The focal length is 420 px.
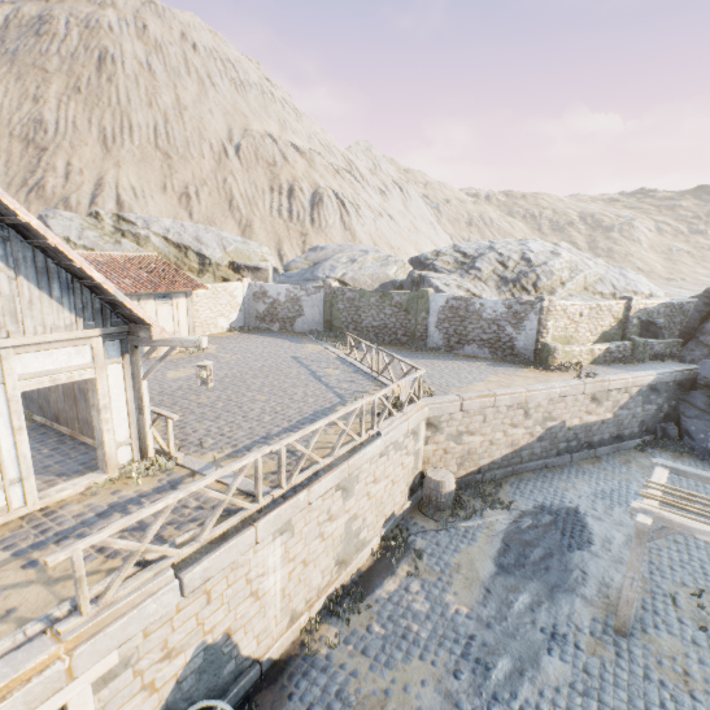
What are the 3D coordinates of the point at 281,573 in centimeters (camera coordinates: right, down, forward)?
(-143, 430, 823)

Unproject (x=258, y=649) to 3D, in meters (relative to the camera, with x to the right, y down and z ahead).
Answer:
(-1.81, 5.63, 7.98)

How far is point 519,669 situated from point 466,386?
9.26 meters

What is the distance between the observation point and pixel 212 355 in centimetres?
2004

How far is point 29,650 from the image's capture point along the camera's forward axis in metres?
4.85

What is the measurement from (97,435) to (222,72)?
83220 millimetres

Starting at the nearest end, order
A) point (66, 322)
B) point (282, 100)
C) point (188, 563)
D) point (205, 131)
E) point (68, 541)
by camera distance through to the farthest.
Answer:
point (188, 563), point (68, 541), point (66, 322), point (205, 131), point (282, 100)

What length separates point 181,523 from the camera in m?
7.36

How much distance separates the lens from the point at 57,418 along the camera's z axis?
1120 centimetres

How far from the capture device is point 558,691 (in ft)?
25.0

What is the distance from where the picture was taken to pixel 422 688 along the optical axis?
7733mm

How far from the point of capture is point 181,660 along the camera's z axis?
21.1 feet

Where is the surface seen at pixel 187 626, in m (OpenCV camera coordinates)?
(-2.54, 4.15, 6.46)

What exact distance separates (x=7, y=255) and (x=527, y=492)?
15.3 meters

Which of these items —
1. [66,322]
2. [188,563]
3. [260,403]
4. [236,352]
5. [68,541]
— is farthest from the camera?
[236,352]

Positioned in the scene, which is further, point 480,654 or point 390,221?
point 390,221

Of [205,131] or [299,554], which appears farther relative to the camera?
[205,131]

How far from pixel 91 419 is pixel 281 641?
21.7ft

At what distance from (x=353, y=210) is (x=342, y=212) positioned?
2796mm

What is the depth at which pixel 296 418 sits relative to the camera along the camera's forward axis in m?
12.2

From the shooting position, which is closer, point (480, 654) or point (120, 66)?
point (480, 654)

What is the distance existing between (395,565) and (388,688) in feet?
10.5

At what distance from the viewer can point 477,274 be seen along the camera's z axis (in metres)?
27.3
